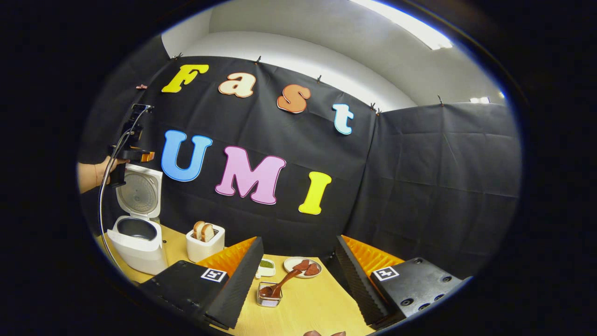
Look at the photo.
The toaster seen at (205, 244) is at a depth of 428 millimeters.
Pixel (217, 99) appears at a camera distance of 739 millimeters.
Measured point to point, the toaster seen at (205, 244) and pixel (217, 99) are 906 millimeters apart.
